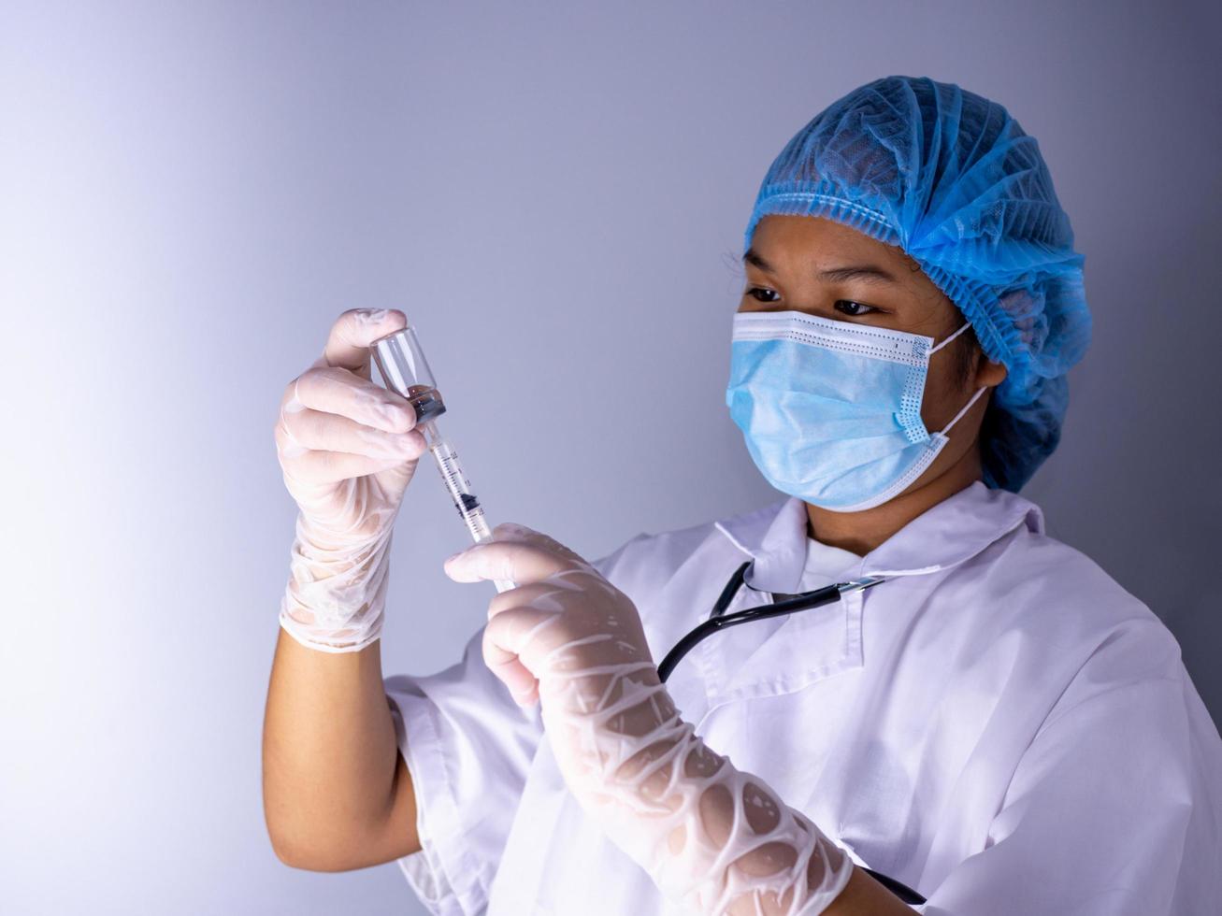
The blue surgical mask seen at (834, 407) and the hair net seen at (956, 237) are 5.4 inches apart.
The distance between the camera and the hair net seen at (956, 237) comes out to 43.0 inches.
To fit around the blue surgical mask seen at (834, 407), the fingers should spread 6.0 inches.
